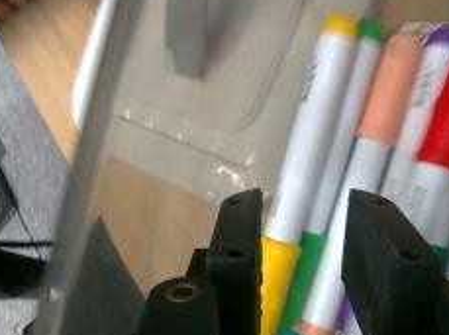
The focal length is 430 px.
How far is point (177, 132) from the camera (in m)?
0.241
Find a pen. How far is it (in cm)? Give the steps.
Pixel: (328, 79)
Edges: (280, 178), (314, 188)
Size in pixels = sqrt((314 - 280)^2 + (188 - 178)^2) = 35 px
Physical size: about 1.5 cm
Distance = focal length * physical size / size in pixels = 430 * 1.5 / 35 = 18.4 cm
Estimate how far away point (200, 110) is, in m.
0.235
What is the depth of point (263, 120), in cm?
21.8
